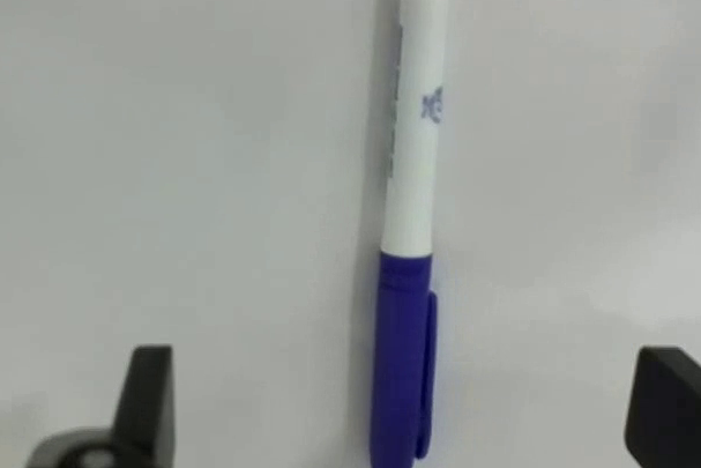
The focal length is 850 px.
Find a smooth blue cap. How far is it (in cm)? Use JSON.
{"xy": [397, 416], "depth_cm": 21.9}
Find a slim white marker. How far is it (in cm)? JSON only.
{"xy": [418, 116], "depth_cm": 19.6}
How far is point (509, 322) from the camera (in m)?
0.220
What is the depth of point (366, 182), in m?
0.206
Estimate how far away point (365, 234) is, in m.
0.210
